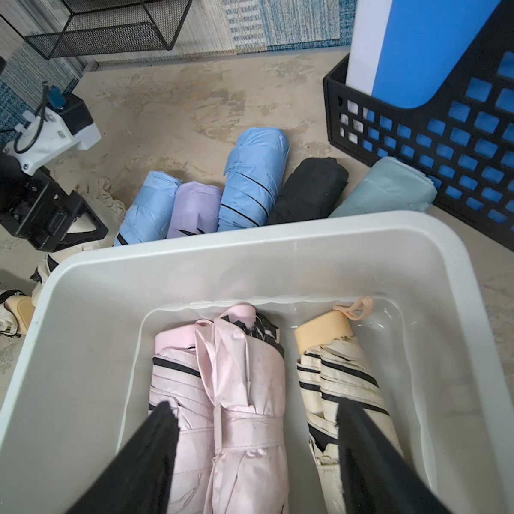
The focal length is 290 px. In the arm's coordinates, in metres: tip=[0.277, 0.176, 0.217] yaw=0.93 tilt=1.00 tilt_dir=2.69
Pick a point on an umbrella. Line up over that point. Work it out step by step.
Umbrella: pixel (239, 348)
Spot straight below the gripper: (313, 426)
Offset right in the image ≈ -0.052 m
Offset up in the image ≈ 0.051 m
Image right, in the arm's axes = (cos(yaw), sin(yaw)) = (cos(0.93), sin(0.93)) = (0.598, 0.802)
Image up, in the arm's axes = (-sin(yaw), cos(yaw)) = (-0.802, 0.598)
Move = offset right × image right + offset up × image up = -0.052 × (0.598, 0.802) + 0.051 × (-0.802, 0.598) = (-0.072, -0.011) m
Target = tip + move = (0.277, 0.176) + (-0.072, -0.011) = (0.205, 0.165) m
Length of the move = √((-0.072)² + (-0.011)²) = 0.073 m
Lined up to begin with (within 0.02 m)? 0.073 ≥ 0.02, so no
